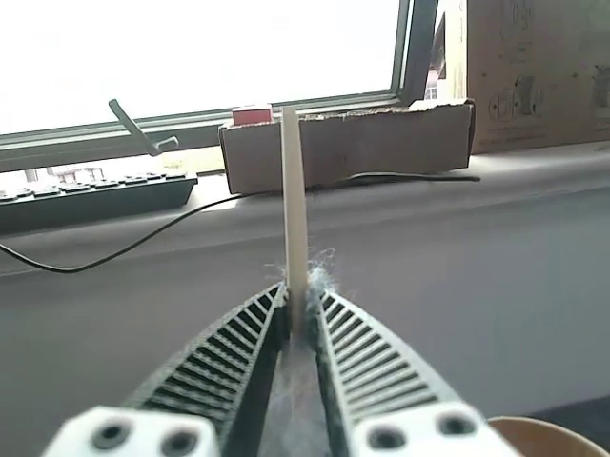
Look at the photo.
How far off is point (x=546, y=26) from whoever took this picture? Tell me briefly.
About 15 in from the camera.
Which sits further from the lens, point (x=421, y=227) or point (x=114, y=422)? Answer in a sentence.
It would be point (x=421, y=227).
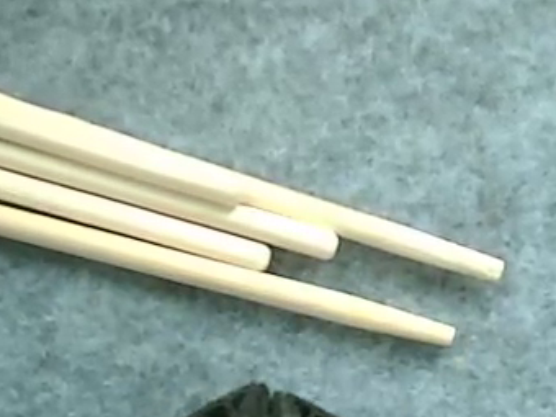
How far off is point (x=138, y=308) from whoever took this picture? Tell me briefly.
About 6 in from the camera.
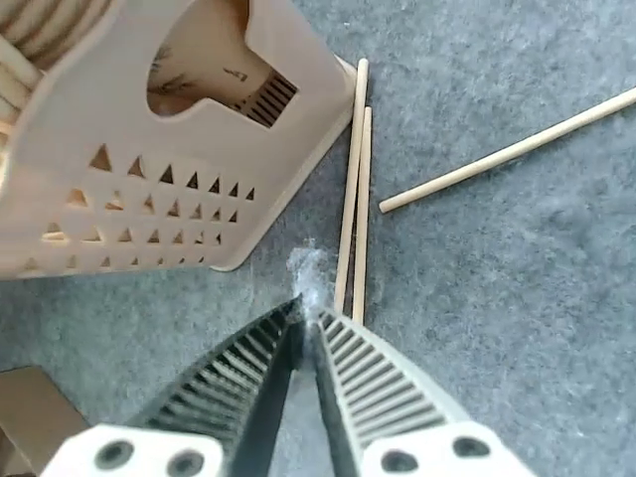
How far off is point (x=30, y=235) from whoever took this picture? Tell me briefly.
About 6 in from the camera.
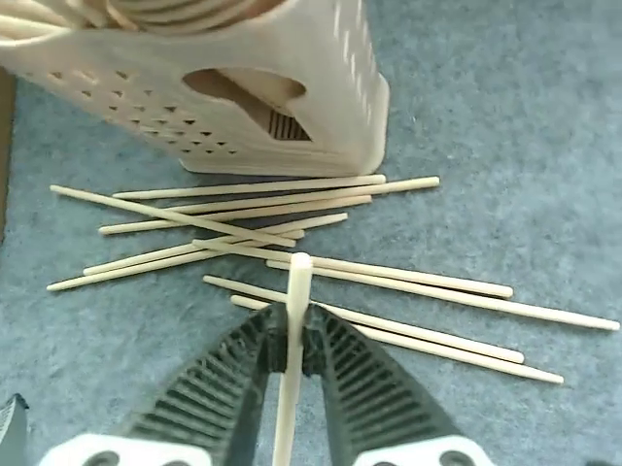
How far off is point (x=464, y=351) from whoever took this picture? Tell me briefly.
About 9 in from the camera.
